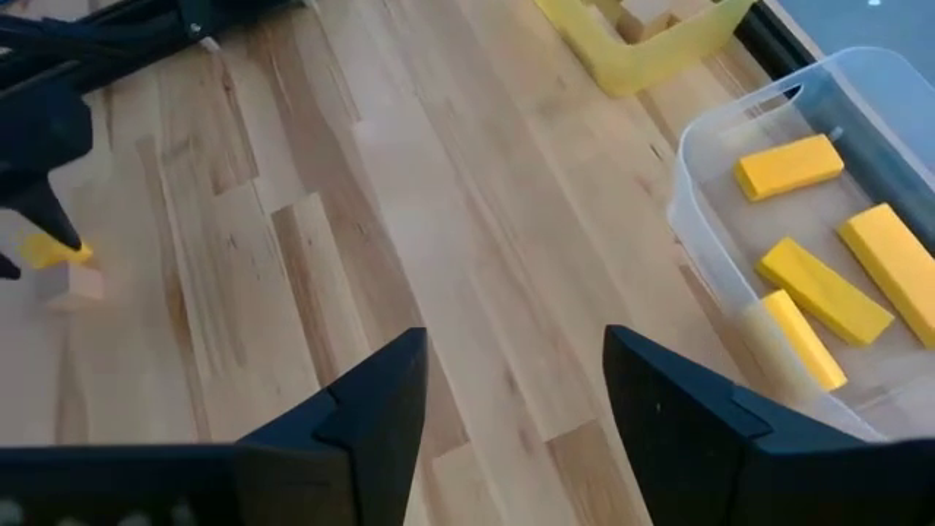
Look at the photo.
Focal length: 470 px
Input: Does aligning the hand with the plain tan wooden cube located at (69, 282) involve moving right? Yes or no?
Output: No
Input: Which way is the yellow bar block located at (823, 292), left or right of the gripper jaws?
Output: Right
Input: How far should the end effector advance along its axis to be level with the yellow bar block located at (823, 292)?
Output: Approximately 17.2 centimetres
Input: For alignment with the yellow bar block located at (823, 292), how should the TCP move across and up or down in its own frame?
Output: Right by 20.6 centimetres and down by 6.4 centimetres
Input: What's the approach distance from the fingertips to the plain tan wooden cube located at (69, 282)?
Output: Approximately 24.6 centimetres
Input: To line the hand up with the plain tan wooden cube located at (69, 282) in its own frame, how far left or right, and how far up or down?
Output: Left by 33.4 centimetres and down by 8.9 centimetres
